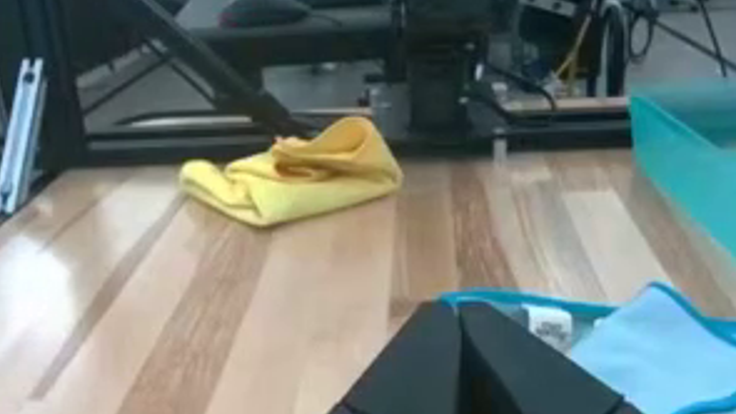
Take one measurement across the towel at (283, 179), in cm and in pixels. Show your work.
Physical size ≈ 15.1 cm
Endpoints: (206, 202), (388, 150)
Apparent size = sqrt((388 - 206)^2 + (202 - 150)^2) = 189 px
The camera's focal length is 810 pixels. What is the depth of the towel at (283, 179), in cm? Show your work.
Distance from the camera = focal length * physical size / apparent size = 810 * 15.1 / 189 = 64.7 cm
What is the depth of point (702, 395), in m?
0.389
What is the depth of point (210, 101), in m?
0.798
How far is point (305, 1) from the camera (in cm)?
118.4
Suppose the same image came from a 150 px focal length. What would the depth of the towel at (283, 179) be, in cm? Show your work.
Distance from the camera = focal length * physical size / apparent size = 150 * 15.1 / 189 = 12.0 cm
